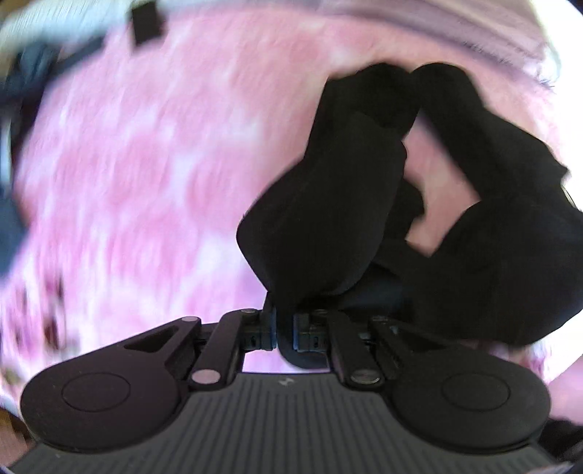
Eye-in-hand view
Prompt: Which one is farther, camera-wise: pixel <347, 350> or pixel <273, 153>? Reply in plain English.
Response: As for pixel <347, 350> and pixel <273, 153>, the farther away is pixel <273, 153>.

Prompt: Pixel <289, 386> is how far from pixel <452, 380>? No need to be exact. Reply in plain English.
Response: Pixel <452, 380> and pixel <289, 386> are 0.04 metres apart.

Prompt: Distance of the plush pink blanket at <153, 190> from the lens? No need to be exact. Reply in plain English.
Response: The plush pink blanket at <153, 190> is at a depth of 0.34 metres.

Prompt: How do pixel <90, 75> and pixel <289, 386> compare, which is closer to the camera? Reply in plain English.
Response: Comparing pixel <90, 75> and pixel <289, 386>, the smaller distance from the camera belongs to pixel <289, 386>.

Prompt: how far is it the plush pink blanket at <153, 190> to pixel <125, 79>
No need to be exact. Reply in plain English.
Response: The plush pink blanket at <153, 190> and pixel <125, 79> sit about 0.29 metres from each other.

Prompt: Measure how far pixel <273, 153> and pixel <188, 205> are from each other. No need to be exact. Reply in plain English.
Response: The segment joining pixel <273, 153> and pixel <188, 205> has a length of 0.14 metres.

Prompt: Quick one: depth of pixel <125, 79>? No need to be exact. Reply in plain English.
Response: The depth at pixel <125, 79> is 0.39 metres.

